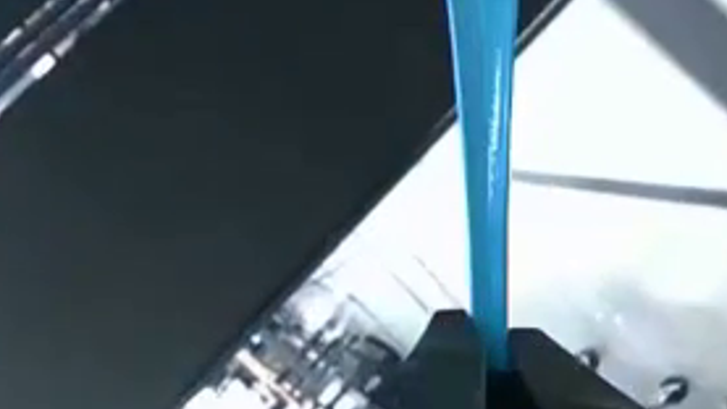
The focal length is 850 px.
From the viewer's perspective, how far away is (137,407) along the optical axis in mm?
1185

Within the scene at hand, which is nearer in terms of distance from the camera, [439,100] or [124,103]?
[124,103]

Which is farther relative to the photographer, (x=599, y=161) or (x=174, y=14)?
(x=599, y=161)

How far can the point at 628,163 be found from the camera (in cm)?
226.8

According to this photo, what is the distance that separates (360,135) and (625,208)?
4.531 feet

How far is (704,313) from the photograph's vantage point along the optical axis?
2.605m

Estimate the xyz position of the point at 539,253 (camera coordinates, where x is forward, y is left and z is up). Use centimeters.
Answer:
(308.4, -65.0, -17.9)

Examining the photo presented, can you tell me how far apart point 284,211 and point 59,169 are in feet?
1.059

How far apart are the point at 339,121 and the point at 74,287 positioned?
1.426 feet

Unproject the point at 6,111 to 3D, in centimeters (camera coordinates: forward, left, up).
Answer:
(101.8, 40.9, 10.7)

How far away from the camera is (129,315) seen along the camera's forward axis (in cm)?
114.6

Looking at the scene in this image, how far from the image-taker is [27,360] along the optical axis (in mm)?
1079

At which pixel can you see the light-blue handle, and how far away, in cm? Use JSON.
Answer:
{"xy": [484, 323], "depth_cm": 9.8}

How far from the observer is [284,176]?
4.063 ft

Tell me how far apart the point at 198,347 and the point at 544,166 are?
1.630m

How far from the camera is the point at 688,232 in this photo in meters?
2.304

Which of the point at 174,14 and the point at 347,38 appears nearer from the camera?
the point at 174,14

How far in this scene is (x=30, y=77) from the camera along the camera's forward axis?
1.028 metres
